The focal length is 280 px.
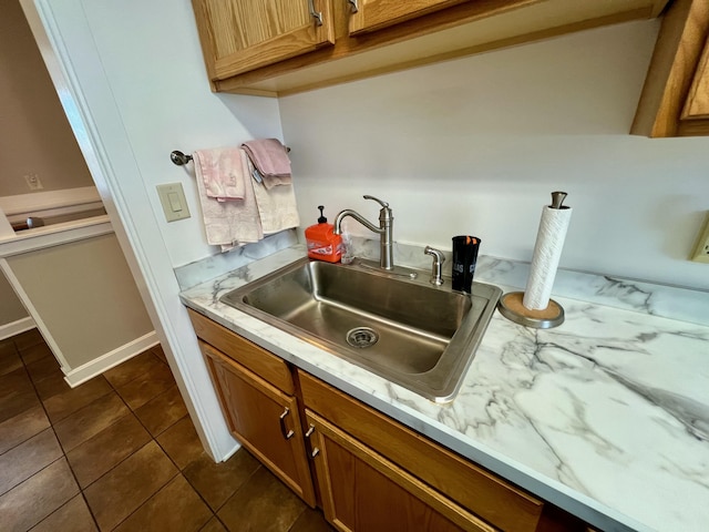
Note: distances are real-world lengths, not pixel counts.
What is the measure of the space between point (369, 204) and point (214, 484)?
1.42m

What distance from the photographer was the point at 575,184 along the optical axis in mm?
771

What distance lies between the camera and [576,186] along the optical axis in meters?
0.77

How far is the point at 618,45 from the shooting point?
636mm

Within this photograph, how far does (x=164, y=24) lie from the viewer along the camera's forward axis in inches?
34.9

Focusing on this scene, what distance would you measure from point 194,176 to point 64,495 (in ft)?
5.04

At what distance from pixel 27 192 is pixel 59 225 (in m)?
1.29

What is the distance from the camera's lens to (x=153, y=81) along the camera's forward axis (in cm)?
90

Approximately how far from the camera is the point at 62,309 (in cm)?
179

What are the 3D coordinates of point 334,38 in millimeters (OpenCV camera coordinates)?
(-50, -557, 689)

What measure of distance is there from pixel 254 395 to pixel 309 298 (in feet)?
1.44

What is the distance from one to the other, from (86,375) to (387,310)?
2184 mm

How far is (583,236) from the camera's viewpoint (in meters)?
0.80

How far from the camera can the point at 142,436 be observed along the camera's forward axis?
150cm

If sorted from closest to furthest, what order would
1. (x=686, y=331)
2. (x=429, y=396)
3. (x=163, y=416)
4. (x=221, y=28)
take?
(x=429, y=396) → (x=686, y=331) → (x=221, y=28) → (x=163, y=416)

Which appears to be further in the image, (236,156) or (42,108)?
(42,108)

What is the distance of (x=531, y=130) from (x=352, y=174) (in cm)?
63

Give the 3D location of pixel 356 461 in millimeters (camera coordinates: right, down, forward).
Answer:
(4, 508, 733)

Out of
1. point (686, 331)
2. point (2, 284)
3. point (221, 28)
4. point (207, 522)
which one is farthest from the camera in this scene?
point (2, 284)

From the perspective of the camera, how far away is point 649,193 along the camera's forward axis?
693 mm

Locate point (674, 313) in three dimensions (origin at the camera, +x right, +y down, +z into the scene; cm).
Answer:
(83, 12, 73)

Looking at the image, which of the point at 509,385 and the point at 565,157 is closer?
the point at 509,385
